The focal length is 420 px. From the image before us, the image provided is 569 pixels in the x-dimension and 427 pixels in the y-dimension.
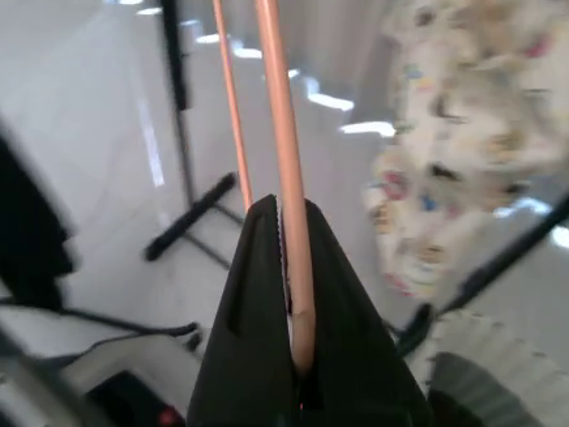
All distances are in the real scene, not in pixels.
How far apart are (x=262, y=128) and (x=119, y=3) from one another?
0.98m

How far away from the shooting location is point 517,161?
1.364ft

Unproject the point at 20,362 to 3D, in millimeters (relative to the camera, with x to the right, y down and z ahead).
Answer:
(-239, 135, 358)

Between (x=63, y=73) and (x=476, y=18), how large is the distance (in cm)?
162.8

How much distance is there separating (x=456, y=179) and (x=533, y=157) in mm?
89

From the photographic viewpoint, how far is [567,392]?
2.416ft

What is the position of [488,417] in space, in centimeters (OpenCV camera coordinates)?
(43.0, 43.1, 92.3)

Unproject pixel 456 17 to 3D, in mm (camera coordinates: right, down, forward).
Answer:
(188, -217, 483)

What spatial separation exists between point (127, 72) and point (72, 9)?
518 mm

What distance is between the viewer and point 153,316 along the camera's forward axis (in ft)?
3.80

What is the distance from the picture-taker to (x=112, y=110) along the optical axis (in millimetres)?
1536

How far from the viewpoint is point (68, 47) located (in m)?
1.70

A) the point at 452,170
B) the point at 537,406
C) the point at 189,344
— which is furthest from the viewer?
the point at 189,344

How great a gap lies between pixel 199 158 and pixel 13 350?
1144mm

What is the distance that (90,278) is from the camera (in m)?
1.20

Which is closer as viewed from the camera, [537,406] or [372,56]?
[537,406]

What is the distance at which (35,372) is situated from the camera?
1.173 ft

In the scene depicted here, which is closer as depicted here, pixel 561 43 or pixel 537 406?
pixel 561 43

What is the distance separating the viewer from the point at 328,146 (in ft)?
5.03

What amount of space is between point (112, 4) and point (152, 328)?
4.961 ft

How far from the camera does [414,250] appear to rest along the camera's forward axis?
0.60m

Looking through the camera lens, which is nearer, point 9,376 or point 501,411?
point 9,376

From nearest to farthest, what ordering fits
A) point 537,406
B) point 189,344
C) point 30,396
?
point 30,396 → point 537,406 → point 189,344
